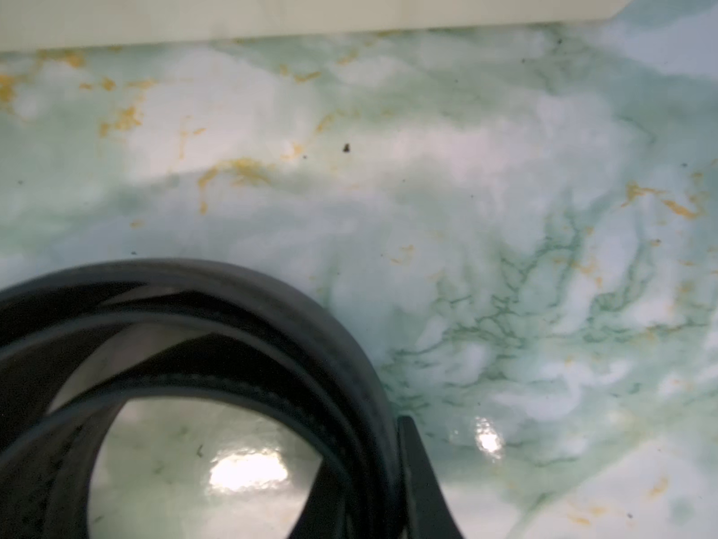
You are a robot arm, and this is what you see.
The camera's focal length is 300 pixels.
(1) Along the viewing direction, how far away is the spot at pixel (379, 478)? Reply in plain English.
Solution: Looks like 69 mm.
(2) Along the viewing direction, how far away is the spot at pixel (672, 328)? Reply in plain English.
Solution: Looks like 101 mm.
(3) Along the viewing direction, how far away is the spot at pixel (548, 273)? Reply in plain English.
Solution: Looks like 100 mm.
(4) Along the viewing direction, how far away is the spot at pixel (189, 252)? Reply in plain English.
Solution: Looks like 97 mm.
